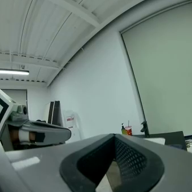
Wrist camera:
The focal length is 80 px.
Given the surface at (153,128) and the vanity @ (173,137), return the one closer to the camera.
The vanity @ (173,137)

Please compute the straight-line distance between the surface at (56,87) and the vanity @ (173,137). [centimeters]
348.0 cm

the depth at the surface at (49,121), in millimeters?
2630 mm

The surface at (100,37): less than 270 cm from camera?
Yes

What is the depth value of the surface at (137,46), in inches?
44.4 in

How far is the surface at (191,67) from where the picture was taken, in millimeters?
591 mm

